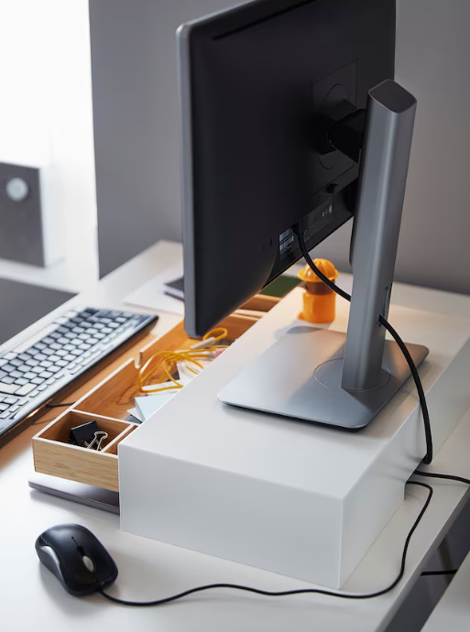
* **Euclidean distance the wooden desk organizer at column 114, row 409 to the orange plastic container at column 318, row 293:** 0.31 metres
* **farther item, the orange container lid vs the black computer mouse:** the orange container lid
* **the orange plastic container z distance from camera:** 1.68 metres
* **closest to lens, the yellow cord bundle or the spot at column 253, row 159:** the spot at column 253, row 159
